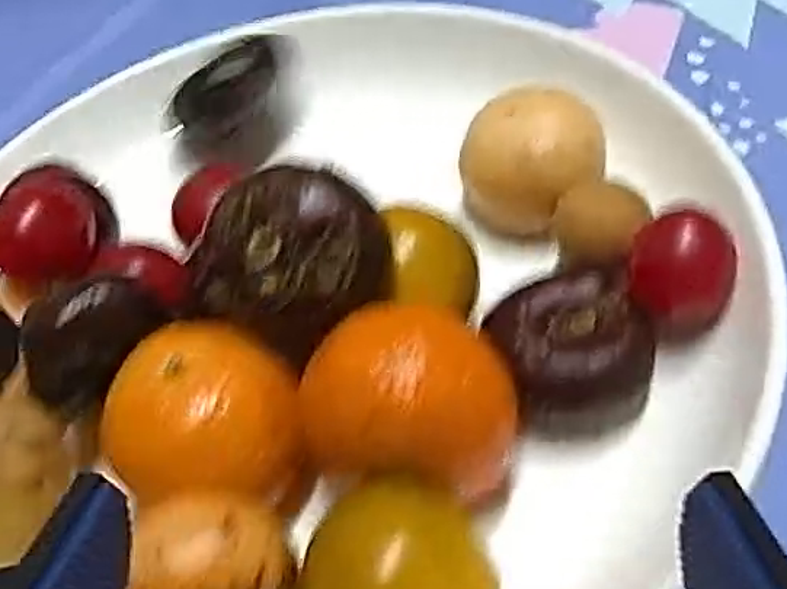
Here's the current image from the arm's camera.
Sliding the camera sideways to get the red tomato at (687, 256) out of the shot quickest, which way should it move, left or right?

Left.

If the dark fruit at (290, 250) started tipping sideways toward the red tomato at (687, 256), which side of the dark fruit at (290, 250), left or right as the camera sees it, would need a brace?

Right.

